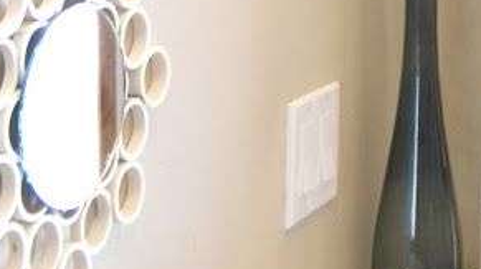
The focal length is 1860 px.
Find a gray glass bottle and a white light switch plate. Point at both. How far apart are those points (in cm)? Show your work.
Gray glass bottle: pixel (419, 167), depth ≈ 157.3 cm
White light switch plate: pixel (311, 152), depth ≈ 152.0 cm
Offset across the image ≈ 9.4 cm
Depth offset = 157.3 − 152.0 = 5.3 cm
Total distance = √(offset across the image² + depth offset²) = √(9.4² + 5.3²) = 10.8 cm
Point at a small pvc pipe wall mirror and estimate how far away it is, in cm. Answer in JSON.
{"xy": [53, 111], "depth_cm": 115.5}
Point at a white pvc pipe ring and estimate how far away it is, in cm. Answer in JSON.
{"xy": [0, 261], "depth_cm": 112.7}
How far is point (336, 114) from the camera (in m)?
1.569
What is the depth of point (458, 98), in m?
1.750
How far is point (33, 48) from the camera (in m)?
1.138
